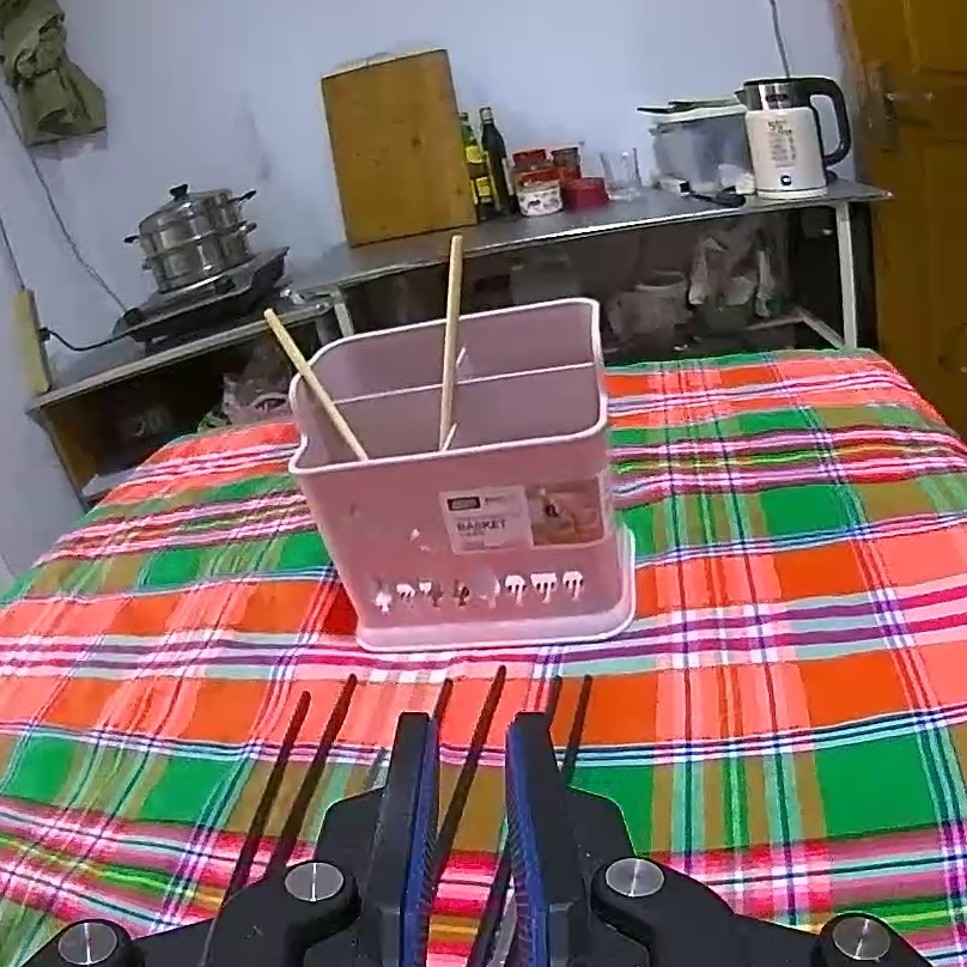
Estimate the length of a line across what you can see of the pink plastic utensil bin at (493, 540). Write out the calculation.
Actual size: about 14.0 cm
Opposite edges: (311, 509), (608, 465)
Size in the image = sqrt((608 - 311)^2 + (509 - 465)^2) = 300 px
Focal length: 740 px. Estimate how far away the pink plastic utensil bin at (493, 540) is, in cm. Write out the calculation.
Depth = focal length * actual size / size in the image = 740 * 14.0 / 300 = 34.5 cm
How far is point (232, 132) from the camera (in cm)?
156.1
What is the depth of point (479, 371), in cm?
38.5
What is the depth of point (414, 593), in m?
0.369
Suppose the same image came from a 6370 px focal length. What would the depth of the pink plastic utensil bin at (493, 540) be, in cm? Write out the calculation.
Depth = focal length * actual size / size in the image = 6370 * 14.0 / 300 = 297.3 cm
